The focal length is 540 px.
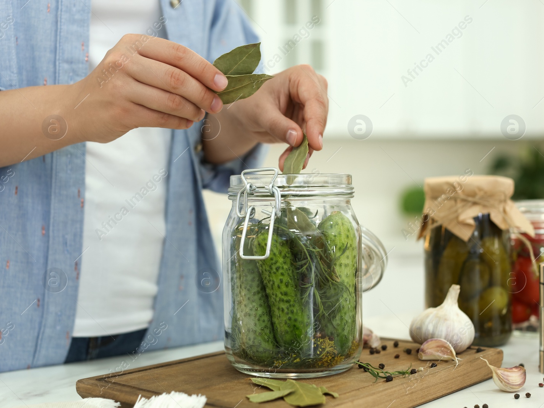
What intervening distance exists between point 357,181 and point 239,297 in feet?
8.63

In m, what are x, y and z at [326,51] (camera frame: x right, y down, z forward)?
(0.27, -0.74, 2.63)

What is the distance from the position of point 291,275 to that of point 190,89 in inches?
8.6

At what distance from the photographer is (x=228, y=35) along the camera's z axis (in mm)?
962

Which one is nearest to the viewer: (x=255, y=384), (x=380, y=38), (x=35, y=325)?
(x=255, y=384)

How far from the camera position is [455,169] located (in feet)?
11.4

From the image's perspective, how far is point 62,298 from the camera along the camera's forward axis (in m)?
0.80

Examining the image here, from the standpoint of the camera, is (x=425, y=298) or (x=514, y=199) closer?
(x=425, y=298)

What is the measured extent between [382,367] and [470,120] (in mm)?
2712

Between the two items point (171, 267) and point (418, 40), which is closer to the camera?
point (171, 267)

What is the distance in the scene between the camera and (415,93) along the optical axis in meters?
2.90

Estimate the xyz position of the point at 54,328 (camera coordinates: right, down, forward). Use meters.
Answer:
(-0.32, 0.18, 0.81)

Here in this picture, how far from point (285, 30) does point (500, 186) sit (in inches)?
74.5

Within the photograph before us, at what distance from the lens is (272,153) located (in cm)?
285

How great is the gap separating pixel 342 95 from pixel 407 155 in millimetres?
824

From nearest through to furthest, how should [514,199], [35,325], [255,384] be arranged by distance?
[255,384] → [35,325] → [514,199]

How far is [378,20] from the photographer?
271 centimetres

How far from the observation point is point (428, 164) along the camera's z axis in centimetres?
335

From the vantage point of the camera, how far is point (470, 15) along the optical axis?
2.94 meters

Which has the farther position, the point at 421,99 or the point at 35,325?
the point at 421,99

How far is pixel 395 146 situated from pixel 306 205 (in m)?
2.76

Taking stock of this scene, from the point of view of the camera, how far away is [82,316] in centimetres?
83

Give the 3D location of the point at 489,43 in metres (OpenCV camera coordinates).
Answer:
(1.25, -0.92, 3.06)
